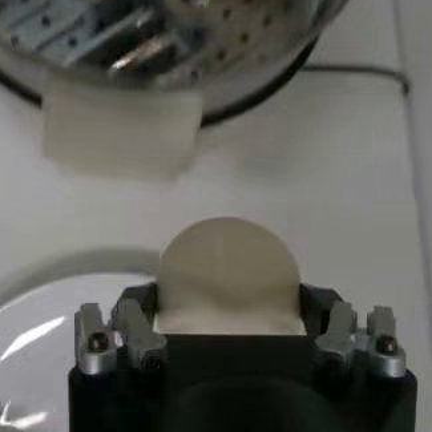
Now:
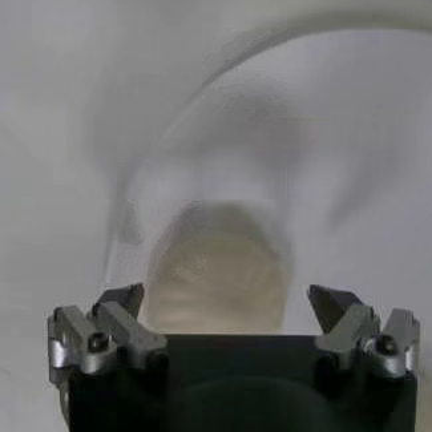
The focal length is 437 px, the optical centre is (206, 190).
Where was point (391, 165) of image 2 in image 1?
hidden
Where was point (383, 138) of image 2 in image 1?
hidden
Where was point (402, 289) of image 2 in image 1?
out of view
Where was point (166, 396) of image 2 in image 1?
on the gripper
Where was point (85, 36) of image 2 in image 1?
out of view
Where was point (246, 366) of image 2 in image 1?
on the gripper
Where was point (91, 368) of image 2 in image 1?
on the gripper
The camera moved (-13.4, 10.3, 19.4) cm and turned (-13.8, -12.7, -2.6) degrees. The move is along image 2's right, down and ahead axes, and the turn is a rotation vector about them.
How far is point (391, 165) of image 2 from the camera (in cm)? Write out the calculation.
Match in image 1: hidden, so can't triangulate
Estimated depth ≈ 26.2 cm
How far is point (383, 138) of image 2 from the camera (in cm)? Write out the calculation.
Match in image 1: hidden, so can't triangulate
Estimated depth ≈ 26.1 cm
